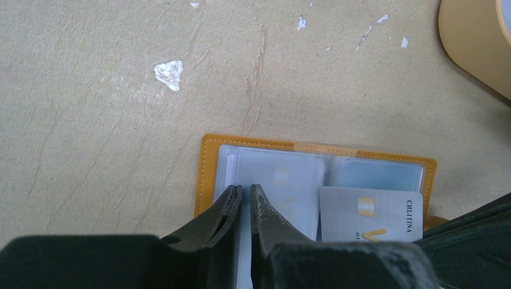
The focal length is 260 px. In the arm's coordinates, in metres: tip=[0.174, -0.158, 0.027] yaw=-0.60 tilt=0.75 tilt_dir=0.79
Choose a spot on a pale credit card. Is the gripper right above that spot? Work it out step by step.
Pale credit card: at (366, 215)
Spot straight below the gripper: (242, 183)
Offset right in the image ≈ 0.065 m
Offset up in the image ≈ -0.011 m
Image right, in the arm's axes = (cos(yaw), sin(yaw)) = (cos(-0.60), sin(-0.60)) = (0.825, -0.565)
Image up, in the arm's axes = (-sin(yaw), cos(yaw)) = (0.565, 0.825)
Move = offset right × image right + offset up × image up = 0.065 × (0.825, -0.565) + (-0.011) × (0.565, 0.825) = (0.047, -0.046) m
Target = tip + move = (0.174, -0.158) + (0.047, -0.046) = (0.221, -0.204) m
Distance to move = √(0.047² + (-0.046)²) = 0.066 m
Lined up (within 0.02 m)? 0.066 ≥ 0.02, so no
